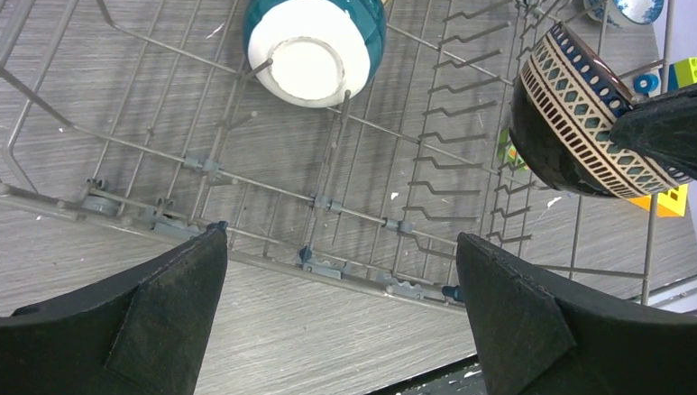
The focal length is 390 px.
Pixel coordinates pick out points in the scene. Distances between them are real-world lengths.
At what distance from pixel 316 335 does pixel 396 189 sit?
0.169 metres

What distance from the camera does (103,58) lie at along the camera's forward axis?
33.1 centimetres

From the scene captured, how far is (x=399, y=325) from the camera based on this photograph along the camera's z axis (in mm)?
409

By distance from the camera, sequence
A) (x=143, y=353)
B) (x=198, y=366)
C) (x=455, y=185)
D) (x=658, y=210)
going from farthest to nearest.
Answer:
1. (x=658, y=210)
2. (x=455, y=185)
3. (x=198, y=366)
4. (x=143, y=353)

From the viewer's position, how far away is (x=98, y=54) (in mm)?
330

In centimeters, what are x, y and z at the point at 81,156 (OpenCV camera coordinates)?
(-22.1, -3.4, 31.9)

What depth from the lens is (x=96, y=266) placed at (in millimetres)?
316

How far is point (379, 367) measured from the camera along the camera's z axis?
0.397 meters

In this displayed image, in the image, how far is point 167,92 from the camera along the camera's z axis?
1.132 ft

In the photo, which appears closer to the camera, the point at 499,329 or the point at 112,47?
the point at 499,329

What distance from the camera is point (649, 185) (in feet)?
0.621

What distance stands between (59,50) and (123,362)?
1.135ft

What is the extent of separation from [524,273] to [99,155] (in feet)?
1.119

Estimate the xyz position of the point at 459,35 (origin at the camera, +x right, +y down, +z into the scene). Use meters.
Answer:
(0.135, -0.198, 0.472)

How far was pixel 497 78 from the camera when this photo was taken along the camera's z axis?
476mm

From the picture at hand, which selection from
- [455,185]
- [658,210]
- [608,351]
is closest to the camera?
[608,351]

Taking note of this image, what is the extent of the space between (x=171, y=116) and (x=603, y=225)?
21.80 inches

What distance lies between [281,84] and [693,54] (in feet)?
2.153

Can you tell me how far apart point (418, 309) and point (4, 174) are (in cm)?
39.0

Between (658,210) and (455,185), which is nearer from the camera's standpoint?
(455,185)

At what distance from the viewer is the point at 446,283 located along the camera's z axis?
0.434 metres

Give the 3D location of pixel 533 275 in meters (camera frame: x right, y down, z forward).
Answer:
(0.046, 0.019, 0.097)

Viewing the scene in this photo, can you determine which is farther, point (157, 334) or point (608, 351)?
point (157, 334)
